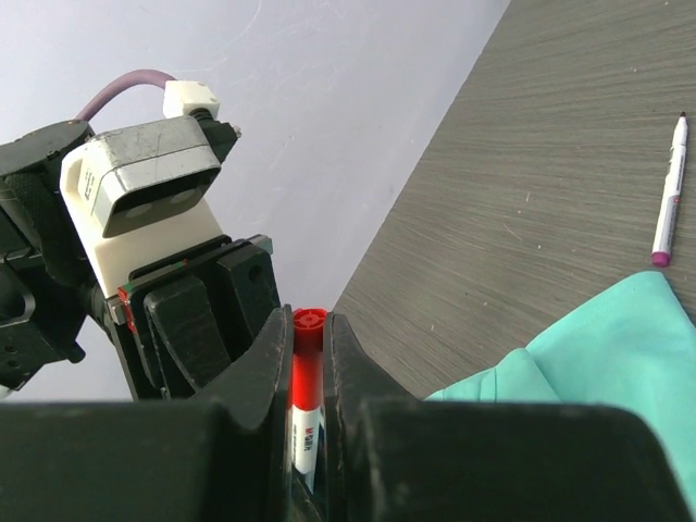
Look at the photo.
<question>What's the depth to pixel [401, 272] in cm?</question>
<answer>60.8 cm</answer>
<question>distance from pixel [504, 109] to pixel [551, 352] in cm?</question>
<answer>33.9 cm</answer>
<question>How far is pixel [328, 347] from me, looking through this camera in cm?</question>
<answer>11.0 cm</answer>
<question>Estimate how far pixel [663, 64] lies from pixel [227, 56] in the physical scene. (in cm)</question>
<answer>49.0 cm</answer>
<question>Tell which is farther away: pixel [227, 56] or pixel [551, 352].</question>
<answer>Pixel [227, 56]</answer>
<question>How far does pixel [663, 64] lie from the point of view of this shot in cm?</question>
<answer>42.8 cm</answer>
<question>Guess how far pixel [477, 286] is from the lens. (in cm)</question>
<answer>48.8 cm</answer>
